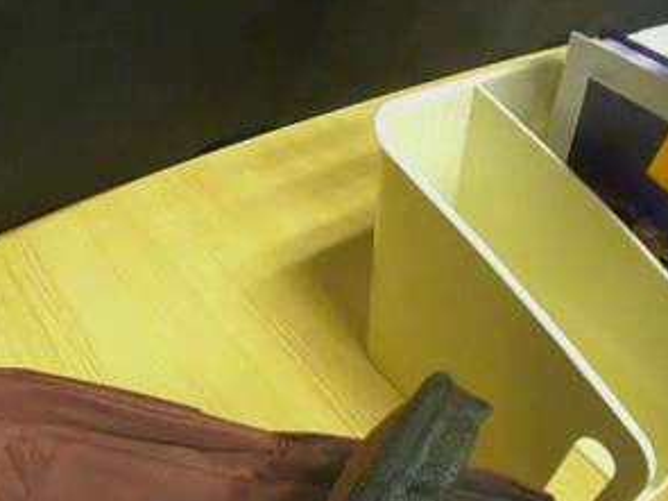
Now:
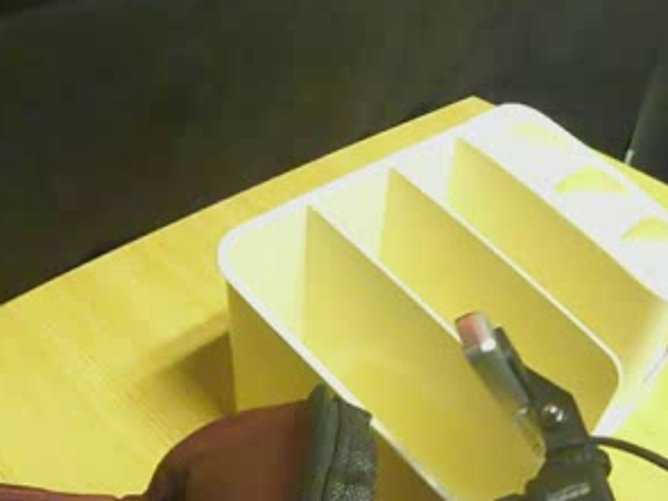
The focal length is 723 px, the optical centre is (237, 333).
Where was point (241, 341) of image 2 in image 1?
[386, 234]
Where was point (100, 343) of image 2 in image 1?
[218, 236]
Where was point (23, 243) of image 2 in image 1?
[142, 126]
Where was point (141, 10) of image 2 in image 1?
out of view
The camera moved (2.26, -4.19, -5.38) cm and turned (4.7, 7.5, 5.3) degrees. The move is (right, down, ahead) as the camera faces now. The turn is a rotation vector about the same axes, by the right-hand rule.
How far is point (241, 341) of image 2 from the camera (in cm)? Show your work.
In image 1: (386, 234)
Lens distortion: too large to triangulate
Depth by eye ≈ 46.0 cm
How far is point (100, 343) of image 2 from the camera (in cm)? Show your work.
In image 1: (218, 236)
Lens distortion: too large to triangulate
Depth by eye ≈ 61.8 cm
